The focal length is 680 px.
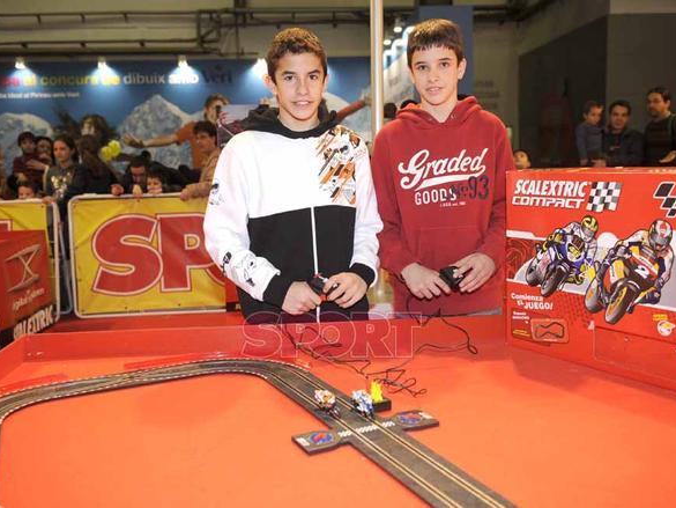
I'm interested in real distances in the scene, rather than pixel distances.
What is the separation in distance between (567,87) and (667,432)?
10.5m

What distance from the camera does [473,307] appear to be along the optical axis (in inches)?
87.0

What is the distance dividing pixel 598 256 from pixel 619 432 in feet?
1.49

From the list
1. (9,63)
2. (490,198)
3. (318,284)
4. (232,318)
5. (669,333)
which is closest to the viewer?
(669,333)

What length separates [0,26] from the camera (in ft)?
37.8

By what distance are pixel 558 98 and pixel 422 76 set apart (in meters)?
9.93

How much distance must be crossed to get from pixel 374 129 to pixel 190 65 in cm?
893

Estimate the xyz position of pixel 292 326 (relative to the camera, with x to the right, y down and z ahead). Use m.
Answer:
(-0.12, 0.19, 1.76)

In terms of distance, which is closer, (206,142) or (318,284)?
(318,284)

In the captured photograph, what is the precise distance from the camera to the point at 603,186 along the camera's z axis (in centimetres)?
153

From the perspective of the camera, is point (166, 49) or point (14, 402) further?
point (166, 49)

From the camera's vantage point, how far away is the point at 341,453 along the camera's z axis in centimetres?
114

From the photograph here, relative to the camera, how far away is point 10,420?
52.9 inches

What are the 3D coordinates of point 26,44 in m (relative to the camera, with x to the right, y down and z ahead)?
(-5.07, -3.40, 11.03)

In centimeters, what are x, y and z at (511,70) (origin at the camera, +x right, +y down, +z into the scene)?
(330, -350, 1291)

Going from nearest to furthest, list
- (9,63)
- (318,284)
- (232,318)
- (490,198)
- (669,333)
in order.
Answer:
(669,333)
(318,284)
(490,198)
(232,318)
(9,63)

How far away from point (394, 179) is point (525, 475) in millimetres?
1209

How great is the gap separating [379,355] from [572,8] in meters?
10.6

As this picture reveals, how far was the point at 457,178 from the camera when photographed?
6.85 feet

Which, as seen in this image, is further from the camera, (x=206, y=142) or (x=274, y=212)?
(x=206, y=142)

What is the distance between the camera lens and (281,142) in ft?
6.39

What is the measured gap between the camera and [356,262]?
1.96 meters

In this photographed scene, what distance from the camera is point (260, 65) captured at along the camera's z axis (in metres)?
11.4
